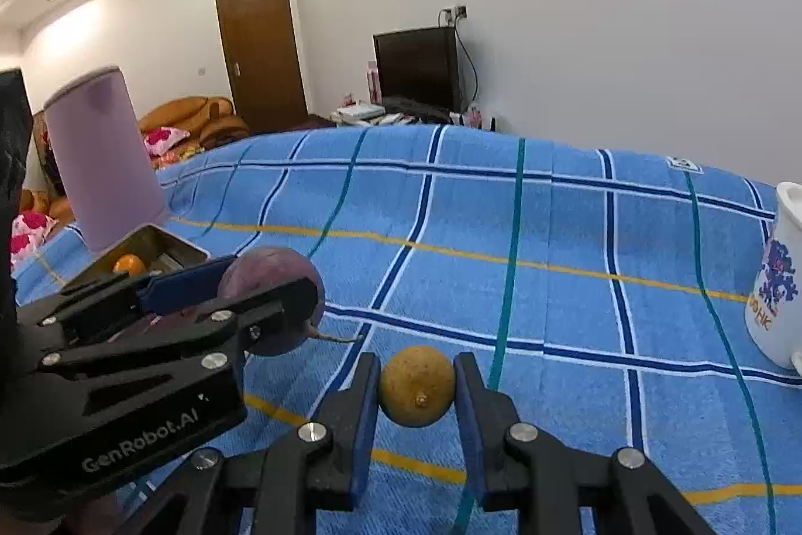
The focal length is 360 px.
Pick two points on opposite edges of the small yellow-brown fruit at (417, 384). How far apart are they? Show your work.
True span ≈ 2.7 cm
Edge pixels: (417, 345), (417, 428)
Apparent span = 428 − 345 = 83 px
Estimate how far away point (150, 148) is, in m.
2.571
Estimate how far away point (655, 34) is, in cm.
75.7
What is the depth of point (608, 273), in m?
0.232
